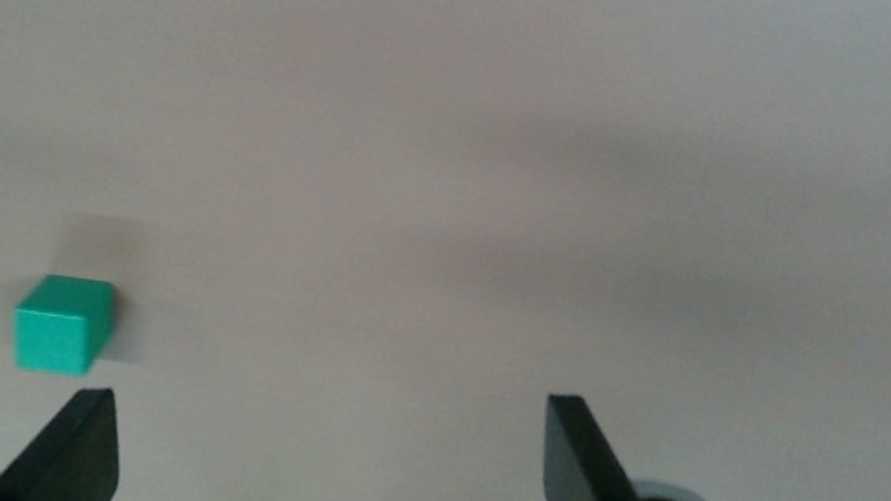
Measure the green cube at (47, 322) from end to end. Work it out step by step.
Real span ≈ 6.5 cm
Opposite edges: (13, 318), (111, 331)
Span in the image = sqrt((111 - 13)^2 + (331 - 318)^2) = 99 px
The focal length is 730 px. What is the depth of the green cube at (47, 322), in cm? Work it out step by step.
Distance from the camera = focal length * real span / span in the image = 730 * 6.5 / 99 = 47.9 cm
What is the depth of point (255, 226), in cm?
52.0
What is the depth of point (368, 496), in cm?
59.1
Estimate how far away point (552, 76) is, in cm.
48.5
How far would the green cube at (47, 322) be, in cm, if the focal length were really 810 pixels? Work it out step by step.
Distance from the camera = focal length * real span / span in the image = 810 * 6.5 / 99 = 53.2 cm
